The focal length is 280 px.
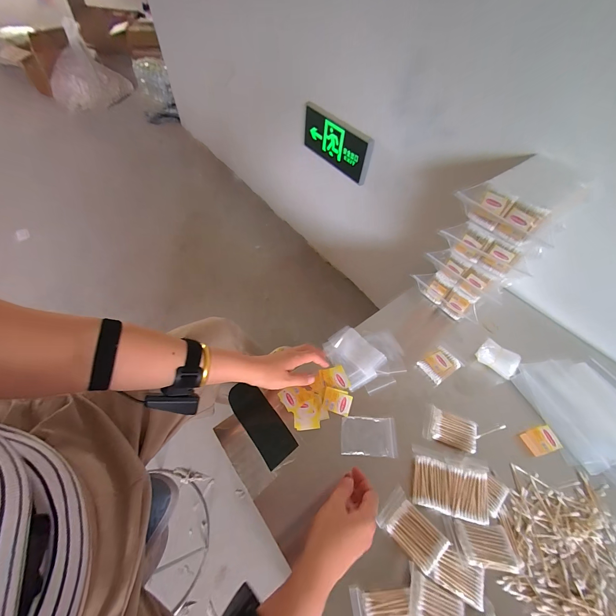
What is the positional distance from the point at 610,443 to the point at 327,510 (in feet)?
1.779

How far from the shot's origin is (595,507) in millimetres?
448

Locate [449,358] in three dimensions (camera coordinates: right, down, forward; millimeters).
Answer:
(302, 108, 589)

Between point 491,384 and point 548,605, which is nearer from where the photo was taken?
point 548,605

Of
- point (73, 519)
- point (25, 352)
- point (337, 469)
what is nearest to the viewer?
point (25, 352)

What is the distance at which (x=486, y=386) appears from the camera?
1.942 feet

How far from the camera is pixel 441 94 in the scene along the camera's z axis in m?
0.620

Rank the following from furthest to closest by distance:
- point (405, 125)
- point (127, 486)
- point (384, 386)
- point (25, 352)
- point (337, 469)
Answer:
point (405, 125) → point (384, 386) → point (337, 469) → point (127, 486) → point (25, 352)

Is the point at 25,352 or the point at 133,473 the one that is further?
the point at 133,473

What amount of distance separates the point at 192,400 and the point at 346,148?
888 millimetres

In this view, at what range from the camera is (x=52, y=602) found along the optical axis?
23.8 centimetres

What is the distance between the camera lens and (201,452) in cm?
86.1

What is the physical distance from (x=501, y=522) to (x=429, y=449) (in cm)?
13.8

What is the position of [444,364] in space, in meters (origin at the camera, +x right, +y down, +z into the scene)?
(0.288, 0.118, 0.581)

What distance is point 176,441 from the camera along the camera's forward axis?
0.864m

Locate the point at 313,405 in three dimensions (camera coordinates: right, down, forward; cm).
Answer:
(1.1, 19.0, 53.6)

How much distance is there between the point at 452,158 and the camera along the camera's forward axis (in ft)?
2.476

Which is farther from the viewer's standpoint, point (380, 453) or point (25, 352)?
point (380, 453)

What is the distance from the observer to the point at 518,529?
0.431 m

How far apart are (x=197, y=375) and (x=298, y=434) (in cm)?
23.0

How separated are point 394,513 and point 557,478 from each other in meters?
0.322

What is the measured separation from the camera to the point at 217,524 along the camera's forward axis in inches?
30.25

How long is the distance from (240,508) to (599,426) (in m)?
0.861
